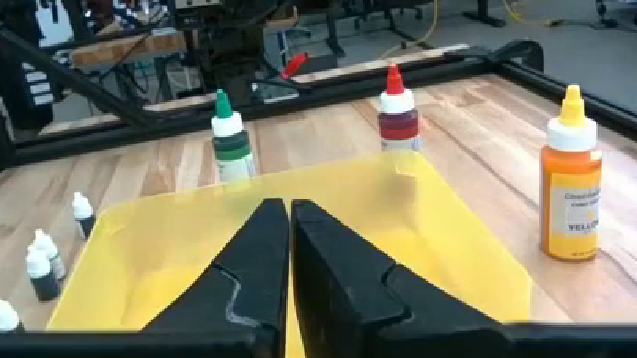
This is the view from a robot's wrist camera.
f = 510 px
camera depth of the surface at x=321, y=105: 0.74 m
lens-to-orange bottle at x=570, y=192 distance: 0.36 m
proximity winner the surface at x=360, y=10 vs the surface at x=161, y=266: the surface at x=161, y=266
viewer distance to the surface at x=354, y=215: 0.45 m
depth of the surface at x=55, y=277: 0.42 m
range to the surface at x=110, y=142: 0.71 m
